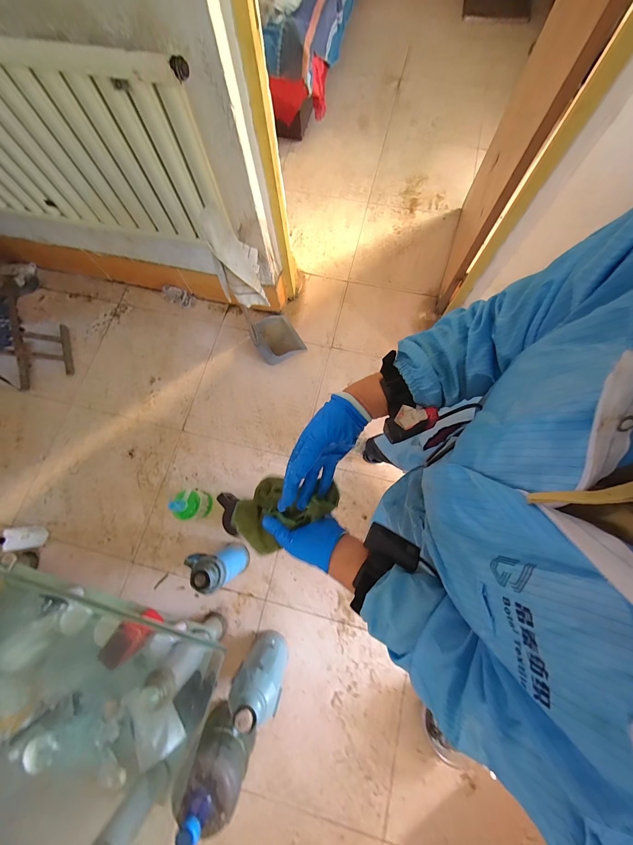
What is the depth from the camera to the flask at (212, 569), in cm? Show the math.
Edges: (189, 577), (250, 559)
Real span parallel to the image plane ≈ 23.5 cm
Span in the image = √((250 - 189)² + (577 - 559)²) = 64 px
Focal length ≈ 290 px
Depth = focal length × real span / span in the image = 290 × 23.5 / 64 = 106.5 cm
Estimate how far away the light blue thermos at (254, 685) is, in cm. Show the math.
Edges: (275, 631), (250, 729)
Real span parallel to the image plane ≈ 34.1 cm
Span in the image = √((275 - 250)² + (729 - 631)²) = 101 px
Depth = focal length × real span / span in the image = 290 × 34.1 / 101 = 97.9 cm
